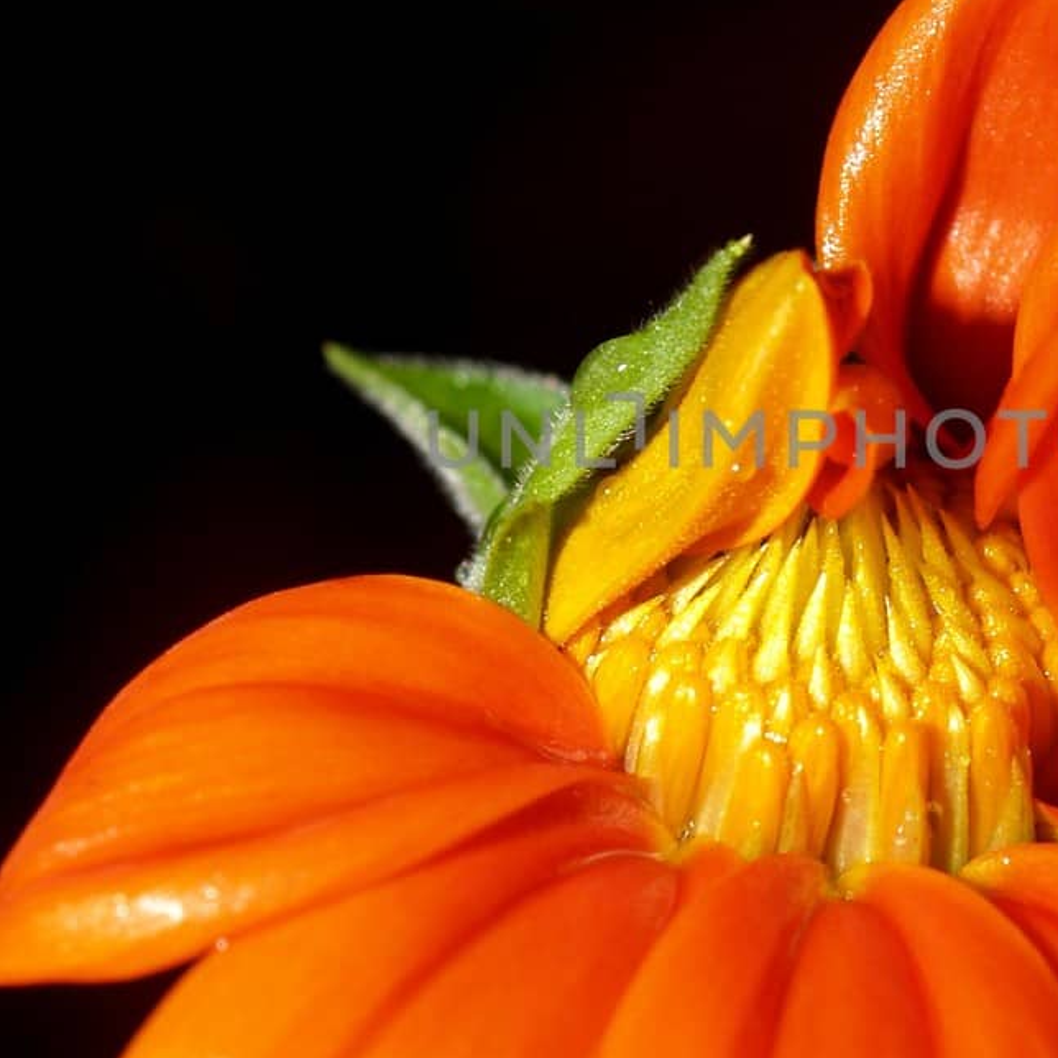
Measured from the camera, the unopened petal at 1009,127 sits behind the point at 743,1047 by 2.1cm.
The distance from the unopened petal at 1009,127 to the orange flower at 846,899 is 3.2cm.
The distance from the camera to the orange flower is 12.5cm.
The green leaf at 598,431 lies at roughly 12.6cm from the camera.
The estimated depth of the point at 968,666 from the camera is 12.9cm.
